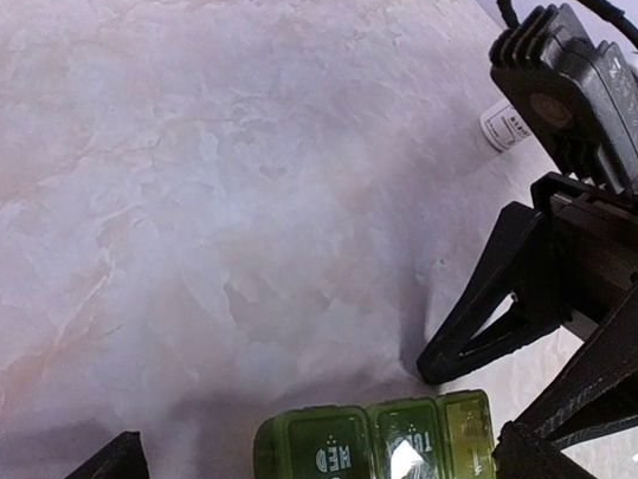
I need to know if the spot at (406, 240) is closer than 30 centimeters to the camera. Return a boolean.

True

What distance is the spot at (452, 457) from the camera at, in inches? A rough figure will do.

5 inches

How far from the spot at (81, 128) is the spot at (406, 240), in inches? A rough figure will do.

6 inches

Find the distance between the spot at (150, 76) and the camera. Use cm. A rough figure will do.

15 centimeters

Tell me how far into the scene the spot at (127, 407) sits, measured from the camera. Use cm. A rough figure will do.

10 centimeters

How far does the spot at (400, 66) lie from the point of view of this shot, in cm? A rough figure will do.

26 centimeters

